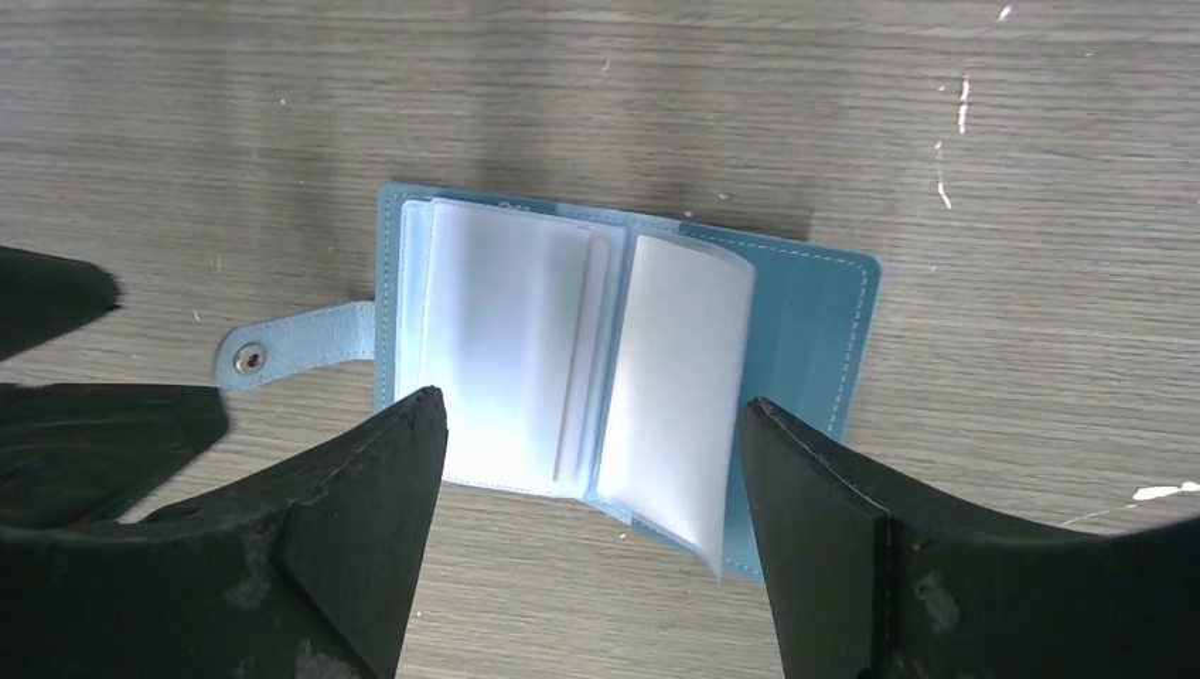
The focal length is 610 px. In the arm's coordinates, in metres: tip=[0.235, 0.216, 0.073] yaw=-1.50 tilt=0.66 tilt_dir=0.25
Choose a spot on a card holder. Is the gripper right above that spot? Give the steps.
Card holder: at (597, 324)
Going straight down, the gripper lands at: (616, 357)
Error right in the image: about -0.006 m
Error up in the image: about 0.010 m
Image right, in the arm's axes = (cos(yaw), sin(yaw)) = (cos(-1.50), sin(-1.50)) = (0.071, -0.997)
Image up, in the arm's axes = (-sin(yaw), cos(yaw)) = (0.997, 0.071)
Move = error right * image right + error up * image up = -0.006 * (0.071, -0.997) + 0.010 * (0.997, 0.071) = (0.010, 0.007) m
Goal = tip + move = (0.235, 0.216) + (0.010, 0.007) = (0.245, 0.223) m
Length of the move = sqrt(0.010^2 + 0.007^2) = 0.012 m
Lined up (within 0.02 m)? 0.012 < 0.02, so yes
